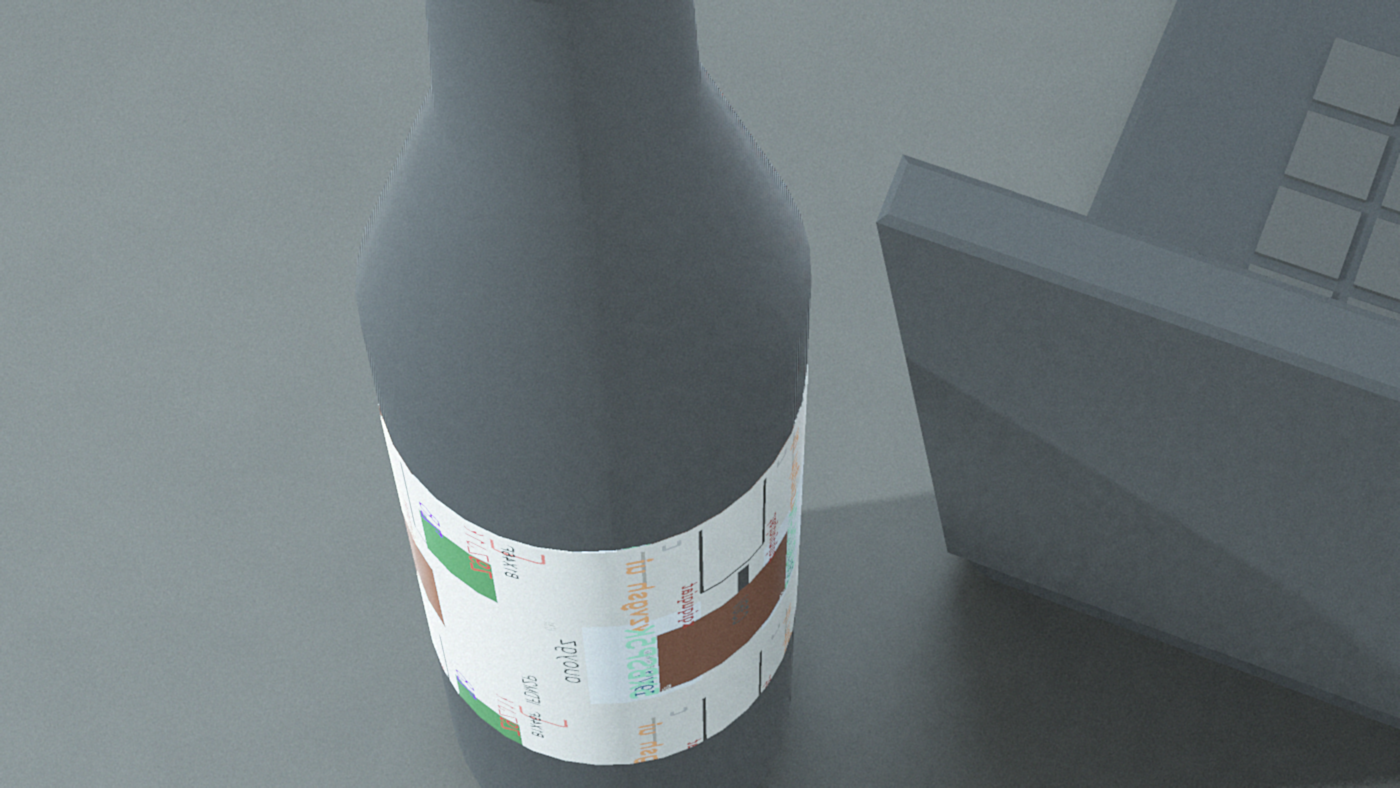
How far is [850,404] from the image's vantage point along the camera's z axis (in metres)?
0.500

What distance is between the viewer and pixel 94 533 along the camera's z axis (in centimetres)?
48.8

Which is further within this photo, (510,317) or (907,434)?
(907,434)

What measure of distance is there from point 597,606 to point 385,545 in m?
0.123

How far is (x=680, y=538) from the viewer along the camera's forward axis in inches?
14.13

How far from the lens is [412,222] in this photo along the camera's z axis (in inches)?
12.85

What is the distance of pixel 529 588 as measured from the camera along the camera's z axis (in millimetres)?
369

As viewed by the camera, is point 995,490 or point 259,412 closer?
point 995,490

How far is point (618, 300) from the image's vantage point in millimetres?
320

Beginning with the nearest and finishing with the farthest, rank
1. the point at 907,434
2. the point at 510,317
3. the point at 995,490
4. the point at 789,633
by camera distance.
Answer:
the point at 510,317, the point at 995,490, the point at 789,633, the point at 907,434

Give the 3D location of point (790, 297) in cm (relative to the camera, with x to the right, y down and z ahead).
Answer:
(1.2, -1.2, 34.3)

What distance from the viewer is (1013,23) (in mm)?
543

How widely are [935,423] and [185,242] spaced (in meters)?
0.202

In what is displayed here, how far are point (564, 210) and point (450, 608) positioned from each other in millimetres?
102

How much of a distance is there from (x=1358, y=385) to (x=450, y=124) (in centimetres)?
10.7

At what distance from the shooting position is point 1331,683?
45.2 centimetres

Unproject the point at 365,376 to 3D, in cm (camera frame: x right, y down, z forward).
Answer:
(-6.3, -0.3, 50.4)

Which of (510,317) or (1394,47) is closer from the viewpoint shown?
(510,317)

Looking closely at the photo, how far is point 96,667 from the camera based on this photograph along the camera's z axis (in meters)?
0.474

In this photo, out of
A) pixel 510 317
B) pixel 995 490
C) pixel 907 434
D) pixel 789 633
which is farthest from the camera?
pixel 907 434

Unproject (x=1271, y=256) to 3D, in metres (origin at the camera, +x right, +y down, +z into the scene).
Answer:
(0.107, -0.026, 0.499)

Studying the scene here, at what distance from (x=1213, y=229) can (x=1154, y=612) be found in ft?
0.288

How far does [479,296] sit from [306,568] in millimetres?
173
